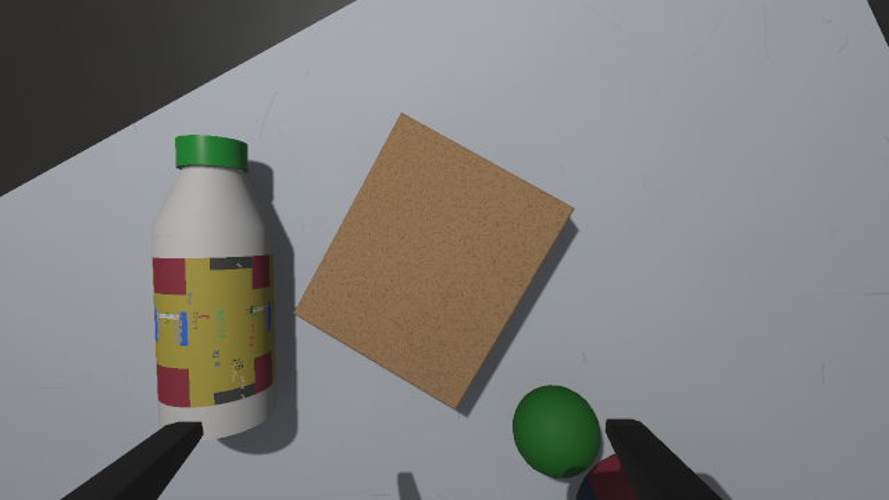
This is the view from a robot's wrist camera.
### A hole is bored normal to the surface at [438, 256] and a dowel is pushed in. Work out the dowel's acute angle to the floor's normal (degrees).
0°

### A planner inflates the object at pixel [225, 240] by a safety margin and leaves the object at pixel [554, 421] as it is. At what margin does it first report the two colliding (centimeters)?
12 cm

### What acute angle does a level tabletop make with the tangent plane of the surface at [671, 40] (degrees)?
0°

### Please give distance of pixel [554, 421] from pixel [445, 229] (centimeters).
10 cm

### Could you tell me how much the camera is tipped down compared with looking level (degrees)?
84°

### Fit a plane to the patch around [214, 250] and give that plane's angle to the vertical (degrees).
57°

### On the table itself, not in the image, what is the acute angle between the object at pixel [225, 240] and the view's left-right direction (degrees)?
90°

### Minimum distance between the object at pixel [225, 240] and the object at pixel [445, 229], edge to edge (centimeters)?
1 cm

